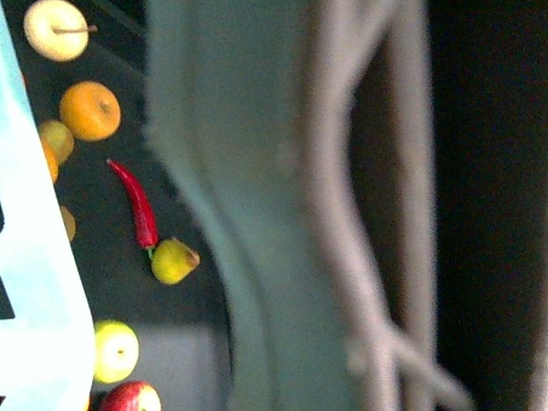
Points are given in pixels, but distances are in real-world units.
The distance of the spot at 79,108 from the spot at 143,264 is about 26 cm.
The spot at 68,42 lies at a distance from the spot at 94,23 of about 12 cm.
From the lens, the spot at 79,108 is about 68 cm away.
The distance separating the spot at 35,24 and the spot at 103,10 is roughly 13 cm.
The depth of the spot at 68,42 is 68 cm.
